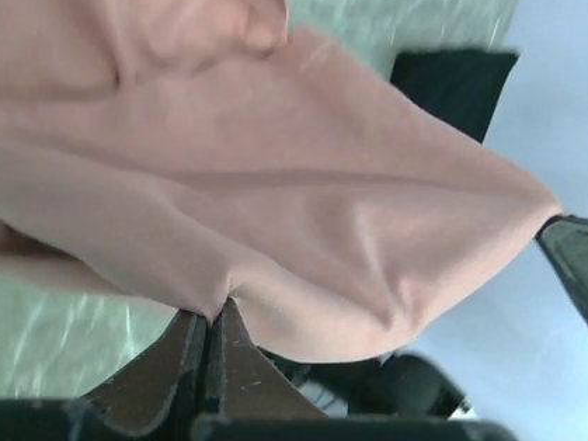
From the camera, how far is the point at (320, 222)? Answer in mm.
236 millimetres.
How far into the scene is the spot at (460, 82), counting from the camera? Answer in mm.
573 millimetres.
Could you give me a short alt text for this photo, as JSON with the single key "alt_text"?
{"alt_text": "A soft pink cloth stretched between two dark robot grippers above a pale green patterned surface"}
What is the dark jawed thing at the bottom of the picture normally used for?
Gripping and holding objects
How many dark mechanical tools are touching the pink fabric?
Two dark tools are touching it, one at the bottom and one at the right edge.
